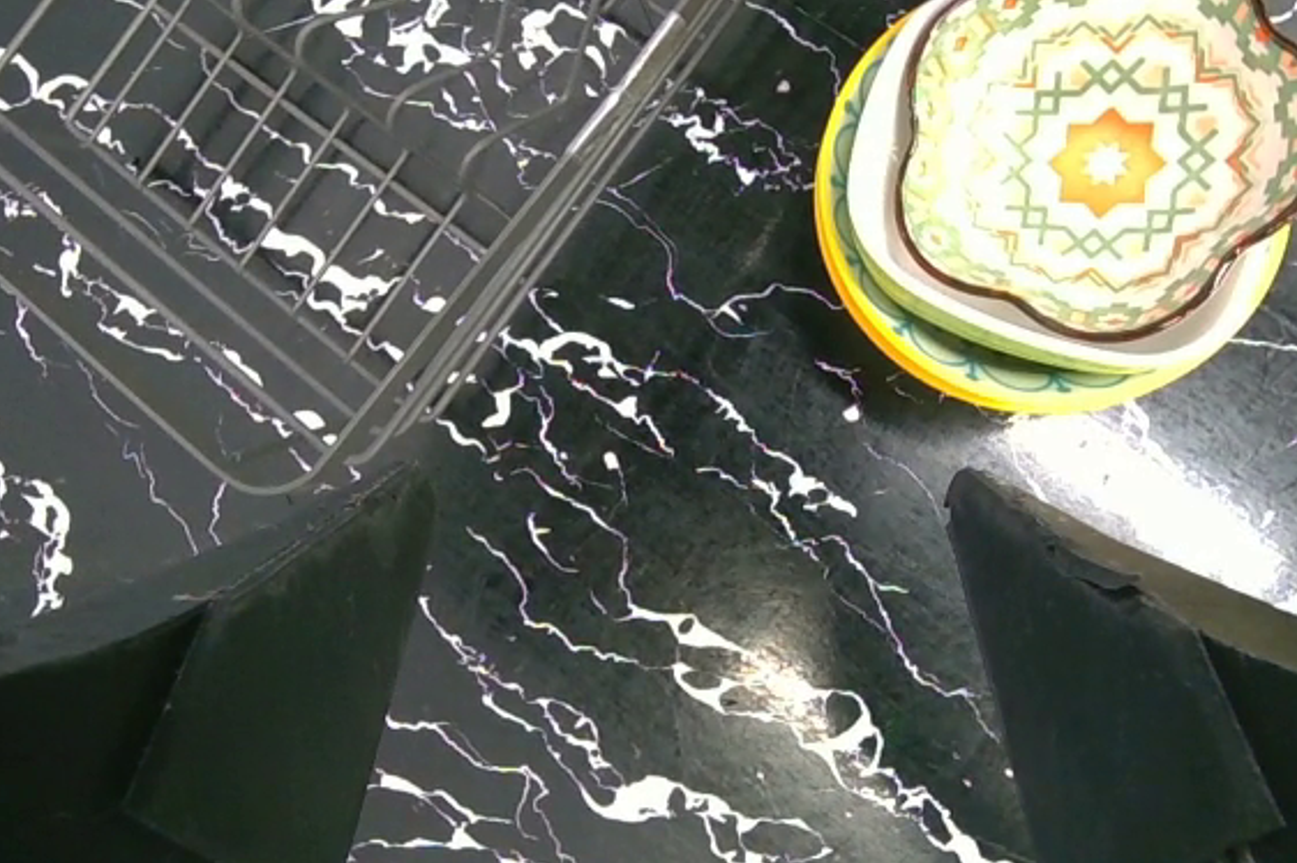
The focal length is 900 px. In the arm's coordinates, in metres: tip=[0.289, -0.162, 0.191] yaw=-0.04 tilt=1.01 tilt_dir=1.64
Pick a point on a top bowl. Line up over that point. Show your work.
Top bowl: at (1120, 128)
Spot straight below the gripper: (780, 489)
Offset right in the image ≈ 0.096 m
Offset up in the image ≈ 0.094 m
Image right, in the arm's axes = (cos(yaw), sin(yaw)) = (cos(-0.04), sin(-0.04)) = (0.999, -0.040)
Image up, in the arm's axes = (-sin(yaw), cos(yaw)) = (0.040, 0.999)
Move = offset right × image right + offset up × image up = 0.096 × (0.999, -0.040) + 0.094 × (0.040, 0.999) = (0.100, 0.090) m
New position = tip + move = (0.289, -0.162) + (0.100, 0.090) = (0.389, -0.072) m
Distance to move = √(0.100² + 0.090²) = 0.135 m
Already lined up (within 0.02 m)? 0.135 ≥ 0.02, so no
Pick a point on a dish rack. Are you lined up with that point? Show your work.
Dish rack: at (335, 58)
Spot straight below the gripper: (780, 489)
Offset right in the image ≈ -0.184 m
Offset up in the image ≈ 0.176 m
Image right, in the arm's axes = (cos(yaw), sin(yaw)) = (cos(-0.04), sin(-0.04)) = (0.999, -0.040)
Image up, in the arm's axes = (-sin(yaw), cos(yaw)) = (0.040, 0.999)
Move = offset right × image right + offset up × image up = -0.184 × (0.999, -0.040) + 0.176 × (0.040, 0.999) = (-0.177, 0.183) m
New position = tip + move = (0.289, -0.162) + (-0.177, 0.183) = (0.112, 0.021) m
Distance to move = √((-0.177)² + 0.183²) = 0.255 m
Lined up (within 0.02 m)? 0.255 ≥ 0.02, so no
